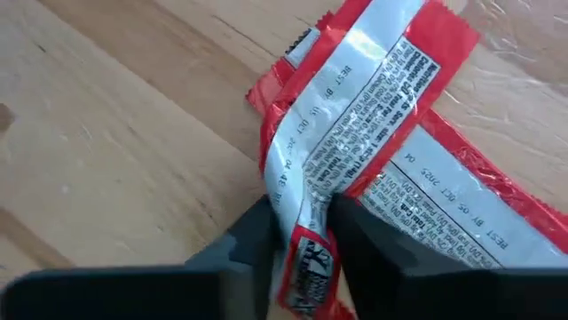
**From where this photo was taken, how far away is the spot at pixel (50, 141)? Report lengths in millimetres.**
106 millimetres from the camera.

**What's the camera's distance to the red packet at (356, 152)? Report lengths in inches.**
Approximately 3.6 inches.

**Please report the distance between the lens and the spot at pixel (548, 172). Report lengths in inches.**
Roughly 3.8 inches from the viewpoint.

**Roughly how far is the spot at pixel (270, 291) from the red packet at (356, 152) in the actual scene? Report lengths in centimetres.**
Around 5.1 centimetres, point to point.

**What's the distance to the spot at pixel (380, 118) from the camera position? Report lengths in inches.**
Maybe 3.6 inches.

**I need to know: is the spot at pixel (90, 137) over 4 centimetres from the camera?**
yes

